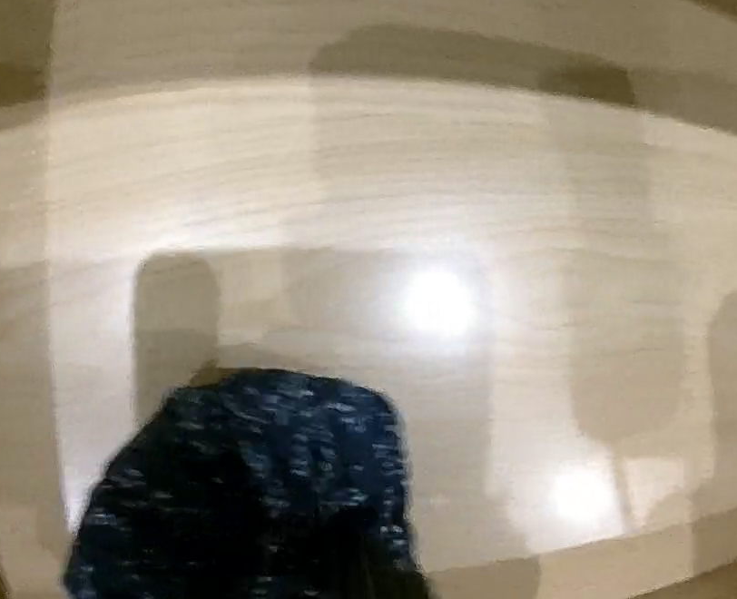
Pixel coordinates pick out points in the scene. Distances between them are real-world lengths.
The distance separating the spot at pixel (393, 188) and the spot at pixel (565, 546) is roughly 5.1 in.
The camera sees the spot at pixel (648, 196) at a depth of 7.0 in.
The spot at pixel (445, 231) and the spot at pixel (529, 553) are 4.2 in apart.
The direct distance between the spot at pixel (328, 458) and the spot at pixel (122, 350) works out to 2.6 in.
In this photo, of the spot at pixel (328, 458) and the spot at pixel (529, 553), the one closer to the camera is the spot at pixel (328, 458).
